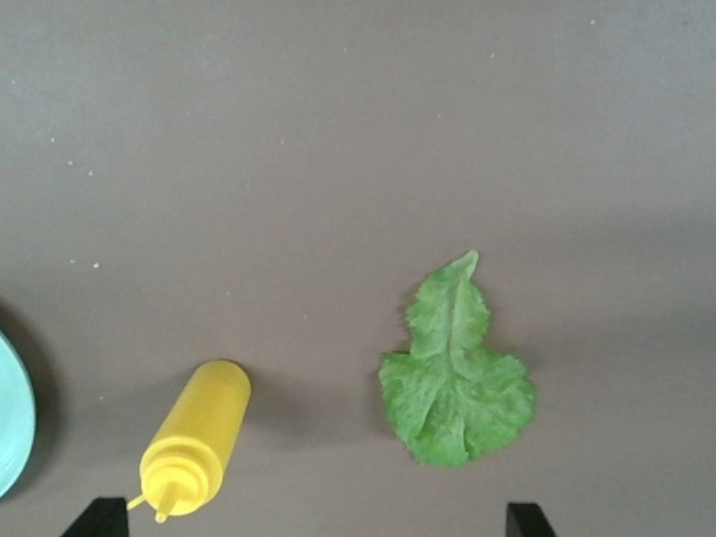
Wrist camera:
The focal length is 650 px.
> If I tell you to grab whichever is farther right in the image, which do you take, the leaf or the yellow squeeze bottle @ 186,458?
The leaf
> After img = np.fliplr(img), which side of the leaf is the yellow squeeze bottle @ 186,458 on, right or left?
Right
